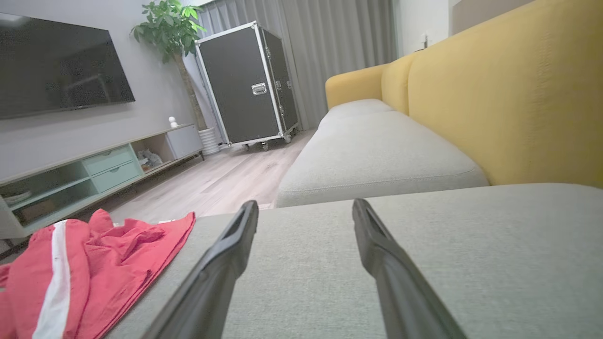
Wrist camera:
Which sits further from the lens, the yellow backrest at (x=509, y=89) or the red garment at (x=93, y=254)?
Looks like the yellow backrest.

Tell me if the point at (x=104, y=89) is farther away than the point at (x=410, y=114). (Y/N)
Y

I'd like to know which is nearer the camera: the point at (x=89, y=65) or the point at (x=140, y=48).
The point at (x=89, y=65) is nearer.

Compare the depth of the point at (x=163, y=13) and the point at (x=141, y=205); which is closer to the camera?
That's the point at (x=141, y=205).

What is the distance between the camera and the point at (x=515, y=189)?
Approximately 0.38 m.

Can you measure the point at (x=410, y=114) to the red garment at (x=93, y=254)?
Estimated: 1.54 m.

